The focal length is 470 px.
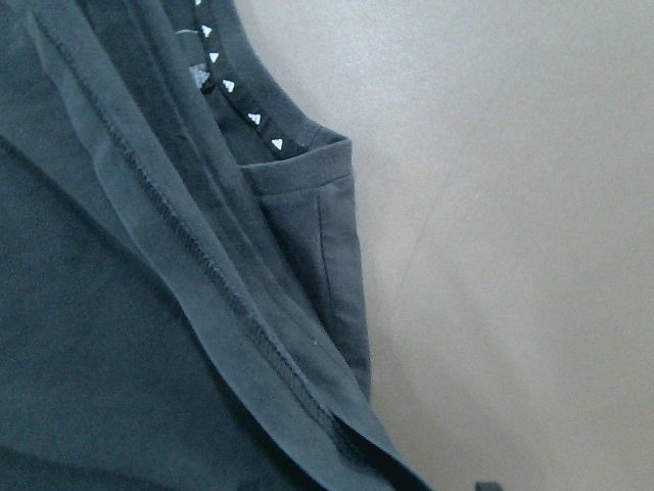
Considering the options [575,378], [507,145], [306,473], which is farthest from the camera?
[507,145]

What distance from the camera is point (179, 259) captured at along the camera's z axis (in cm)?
18.9

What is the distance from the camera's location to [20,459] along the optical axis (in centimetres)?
18.4

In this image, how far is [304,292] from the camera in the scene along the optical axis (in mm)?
203

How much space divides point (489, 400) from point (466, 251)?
0.064 metres

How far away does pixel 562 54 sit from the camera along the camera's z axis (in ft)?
0.737

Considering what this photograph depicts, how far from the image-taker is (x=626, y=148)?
0.699 ft

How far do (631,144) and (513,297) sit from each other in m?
0.089

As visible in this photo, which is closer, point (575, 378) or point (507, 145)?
point (575, 378)

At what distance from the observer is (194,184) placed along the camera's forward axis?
0.687 ft

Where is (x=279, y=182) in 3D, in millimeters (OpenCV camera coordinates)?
(-22, -28, 212)

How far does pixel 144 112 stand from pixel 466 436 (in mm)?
200

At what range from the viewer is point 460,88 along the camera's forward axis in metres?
0.226

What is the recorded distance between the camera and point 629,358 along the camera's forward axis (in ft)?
0.641

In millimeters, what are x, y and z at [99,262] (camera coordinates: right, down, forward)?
(-101, 8, 210)

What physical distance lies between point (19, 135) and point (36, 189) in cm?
2.9

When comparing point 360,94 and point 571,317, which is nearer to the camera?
point 571,317

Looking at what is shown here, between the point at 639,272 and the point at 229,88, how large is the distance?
0.672 feet

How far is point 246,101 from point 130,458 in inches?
6.45

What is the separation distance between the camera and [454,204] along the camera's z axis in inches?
8.46

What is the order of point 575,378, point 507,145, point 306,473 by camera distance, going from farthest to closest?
1. point 507,145
2. point 575,378
3. point 306,473

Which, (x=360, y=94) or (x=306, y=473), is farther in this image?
(x=360, y=94)

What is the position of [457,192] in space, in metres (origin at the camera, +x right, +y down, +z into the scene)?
(0.059, -0.023, 0.216)
